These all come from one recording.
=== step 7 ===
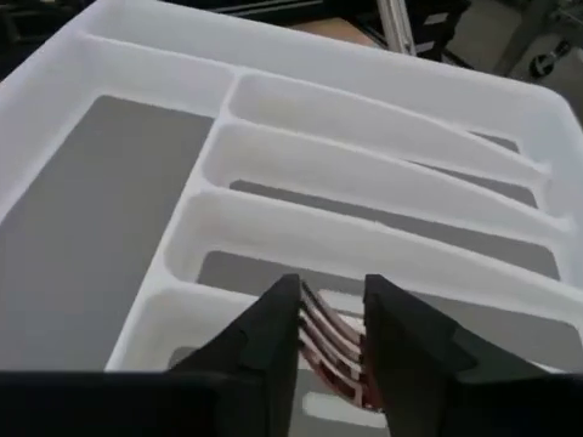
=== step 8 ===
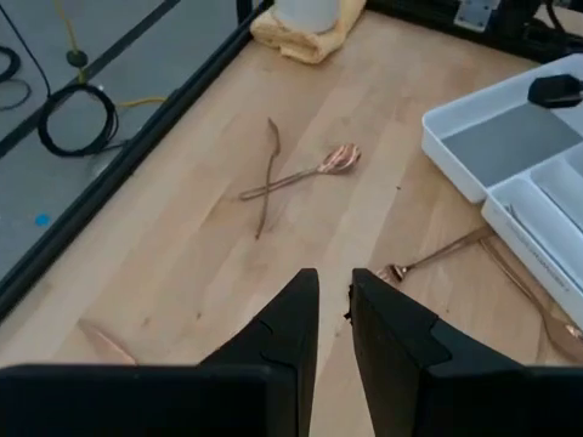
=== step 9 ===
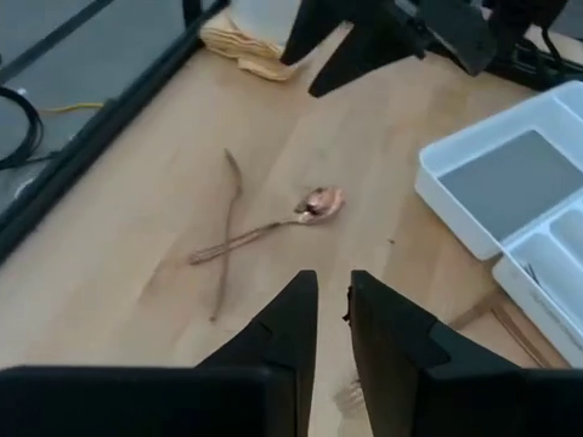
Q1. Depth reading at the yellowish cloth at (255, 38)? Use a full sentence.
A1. Seen from the camera, the yellowish cloth at (255, 38) lies at a depth of 18.7 inches.

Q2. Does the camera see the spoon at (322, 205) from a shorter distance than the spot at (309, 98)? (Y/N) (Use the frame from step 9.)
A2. Y

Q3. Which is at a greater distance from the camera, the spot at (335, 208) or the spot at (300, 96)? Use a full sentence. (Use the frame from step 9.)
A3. Of the spot at (335, 208) and the spot at (300, 96), the more remote from the camera is the spot at (300, 96).

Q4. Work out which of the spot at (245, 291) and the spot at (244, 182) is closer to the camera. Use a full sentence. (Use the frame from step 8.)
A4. Of the spot at (245, 291) and the spot at (244, 182), the camera is closer to the spot at (245, 291).

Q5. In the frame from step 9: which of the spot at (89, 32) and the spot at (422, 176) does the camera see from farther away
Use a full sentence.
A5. Between the spot at (89, 32) and the spot at (422, 176), the more distant from the lens is the spot at (89, 32).

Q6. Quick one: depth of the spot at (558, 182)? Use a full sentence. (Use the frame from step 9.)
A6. The spot at (558, 182) sits 17.8 inches from the camera.

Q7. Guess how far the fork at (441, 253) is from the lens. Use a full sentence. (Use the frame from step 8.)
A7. Along the camera's viewing axis, the fork at (441, 253) is 17.1 inches out.

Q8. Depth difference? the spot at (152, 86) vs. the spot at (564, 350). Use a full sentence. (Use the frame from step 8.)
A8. The front-to-back separation from the spot at (564, 350) back to the spot at (152, 86) is 56.5 inches.

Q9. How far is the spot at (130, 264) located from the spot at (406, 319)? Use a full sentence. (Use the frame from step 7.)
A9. distance from the spot at (130, 264) to the spot at (406, 319) is roughly 7.2 inches

